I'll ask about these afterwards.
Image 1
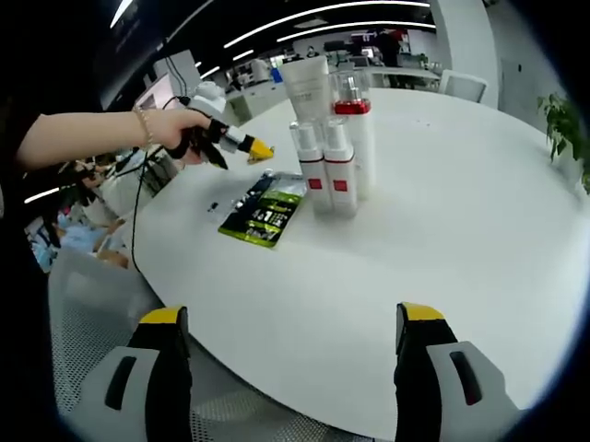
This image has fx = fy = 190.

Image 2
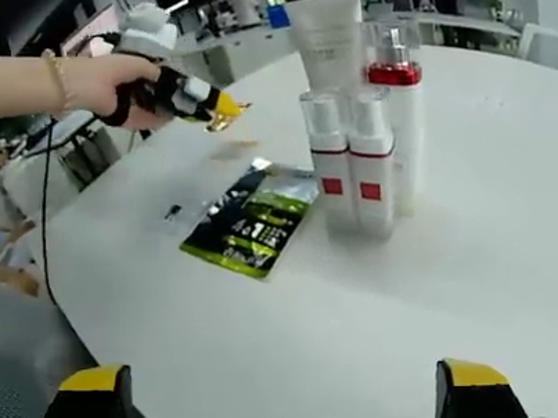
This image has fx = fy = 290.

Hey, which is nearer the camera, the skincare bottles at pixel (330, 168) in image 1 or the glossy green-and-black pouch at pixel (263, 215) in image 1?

The closer one is the skincare bottles.

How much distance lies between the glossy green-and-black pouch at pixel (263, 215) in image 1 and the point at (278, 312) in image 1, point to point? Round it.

~0.15 m

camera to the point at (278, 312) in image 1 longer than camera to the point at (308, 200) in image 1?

no

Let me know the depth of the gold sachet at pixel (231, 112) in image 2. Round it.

Roughly 0.37 m from the viewpoint.

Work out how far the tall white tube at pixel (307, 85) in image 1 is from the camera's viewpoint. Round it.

Somewhere near 0.18 m.

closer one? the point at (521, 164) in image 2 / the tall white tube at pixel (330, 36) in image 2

The tall white tube at pixel (330, 36) in image 2 is nearer the lens.

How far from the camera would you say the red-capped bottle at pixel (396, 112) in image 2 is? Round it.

Close to 0.19 m.

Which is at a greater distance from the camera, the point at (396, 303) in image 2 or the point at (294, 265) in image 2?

The point at (294, 265) in image 2 is more distant.

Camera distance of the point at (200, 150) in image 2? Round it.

Depth: 0.49 m.

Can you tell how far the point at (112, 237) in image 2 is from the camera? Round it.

0.35 m.

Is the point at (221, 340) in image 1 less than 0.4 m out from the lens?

yes

